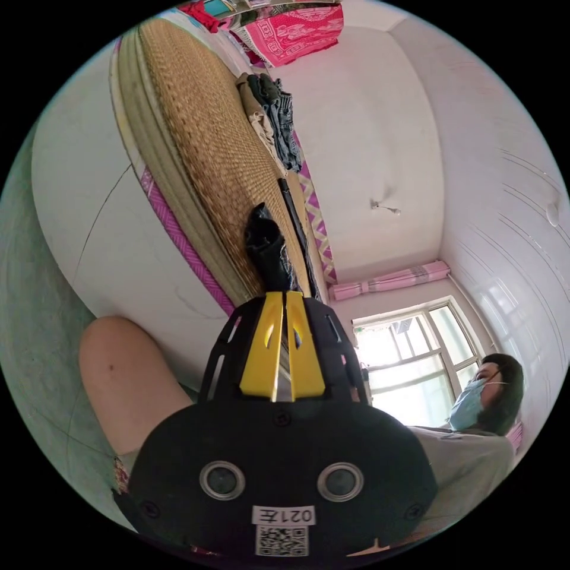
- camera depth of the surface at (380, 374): 2422 millimetres
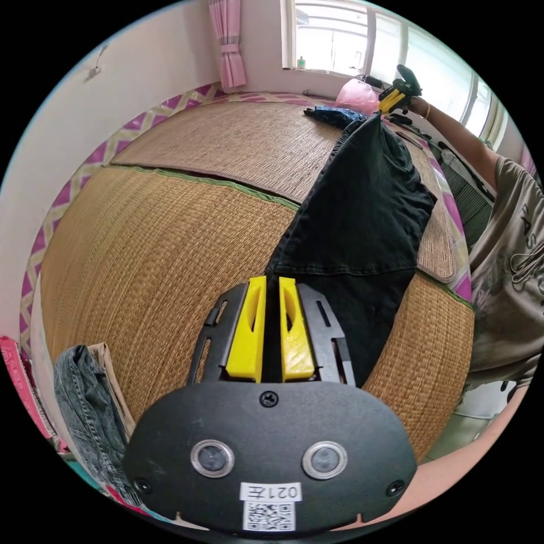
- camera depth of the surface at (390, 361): 234 millimetres
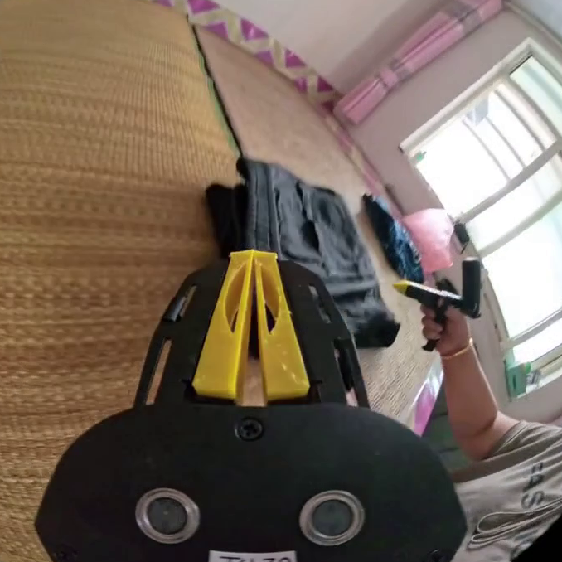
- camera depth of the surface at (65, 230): 185 millimetres
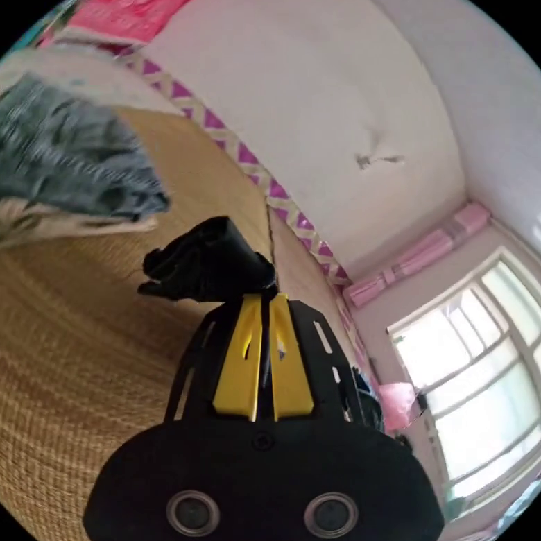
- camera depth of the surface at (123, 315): 263 millimetres
